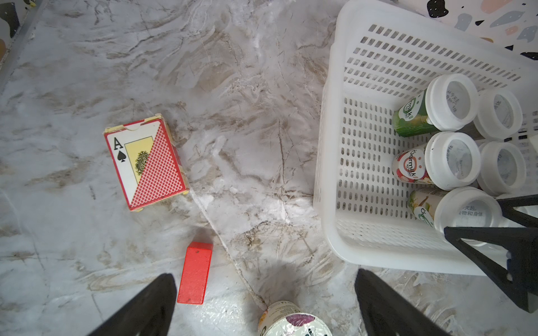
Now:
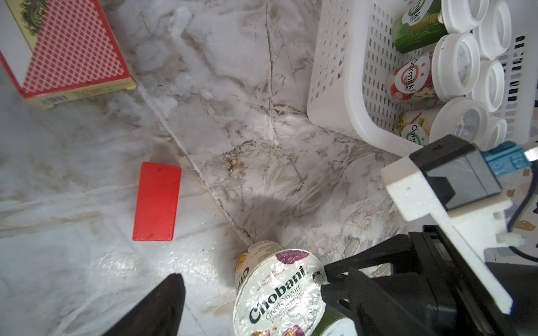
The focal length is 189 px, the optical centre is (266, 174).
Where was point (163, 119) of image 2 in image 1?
[204, 210]
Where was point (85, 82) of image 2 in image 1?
[160, 197]
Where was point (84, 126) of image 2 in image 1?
[157, 219]
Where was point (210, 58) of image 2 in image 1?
[237, 165]
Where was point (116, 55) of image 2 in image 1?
[179, 178]
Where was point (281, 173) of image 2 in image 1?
[292, 247]
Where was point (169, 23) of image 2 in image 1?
[211, 147]
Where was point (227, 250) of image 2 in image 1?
[245, 313]
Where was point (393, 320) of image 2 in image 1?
on the gripper
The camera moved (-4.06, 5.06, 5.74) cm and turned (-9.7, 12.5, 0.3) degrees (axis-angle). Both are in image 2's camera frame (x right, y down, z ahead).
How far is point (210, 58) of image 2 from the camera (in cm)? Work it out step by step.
Same point in image 1: (237, 165)
Lens distortion: small, but non-square pixels can throw off triangulation
Estimated depth ≈ 18.3 cm
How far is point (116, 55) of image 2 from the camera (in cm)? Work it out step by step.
Same point in image 1: (179, 178)
Lens distortion: small, but non-square pixels can throw off triangulation
Estimated depth ≈ 13.7 cm
